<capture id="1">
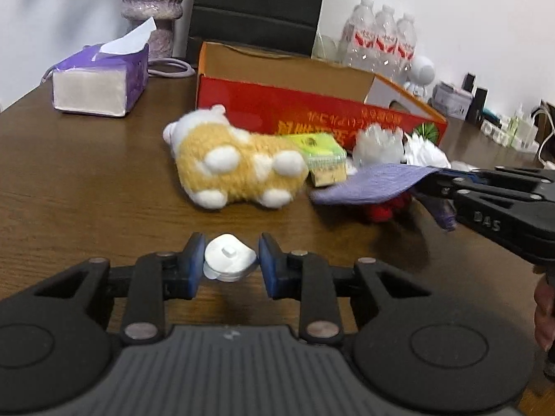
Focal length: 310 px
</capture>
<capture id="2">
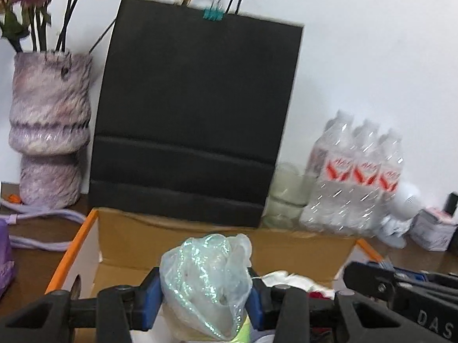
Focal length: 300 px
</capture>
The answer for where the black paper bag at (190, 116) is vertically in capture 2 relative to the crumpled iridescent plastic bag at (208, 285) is up.
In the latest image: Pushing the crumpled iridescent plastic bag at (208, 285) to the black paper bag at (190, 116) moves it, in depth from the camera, farther
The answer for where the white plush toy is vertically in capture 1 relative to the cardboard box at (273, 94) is down.
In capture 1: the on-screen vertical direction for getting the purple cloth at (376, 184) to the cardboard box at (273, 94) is up
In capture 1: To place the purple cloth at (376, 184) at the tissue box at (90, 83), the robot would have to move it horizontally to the left in the image.
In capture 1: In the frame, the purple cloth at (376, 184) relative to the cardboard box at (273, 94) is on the right.
